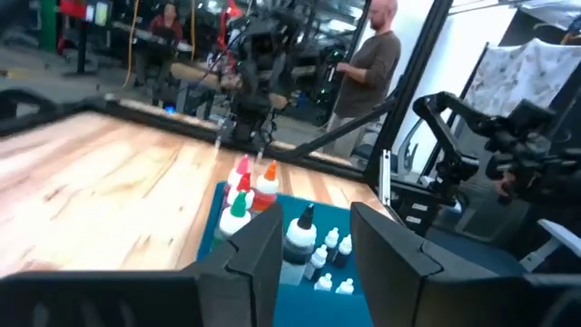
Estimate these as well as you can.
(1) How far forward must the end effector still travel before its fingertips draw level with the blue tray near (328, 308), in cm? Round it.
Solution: about 11 centimetres
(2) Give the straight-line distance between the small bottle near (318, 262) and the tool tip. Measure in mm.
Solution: about 275 millimetres
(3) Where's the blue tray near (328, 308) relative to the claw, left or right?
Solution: right
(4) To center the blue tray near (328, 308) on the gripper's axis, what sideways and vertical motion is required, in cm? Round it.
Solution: right: 2 centimetres, down: 16 centimetres
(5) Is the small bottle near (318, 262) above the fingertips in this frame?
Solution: no
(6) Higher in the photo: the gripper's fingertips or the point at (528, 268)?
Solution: the gripper's fingertips
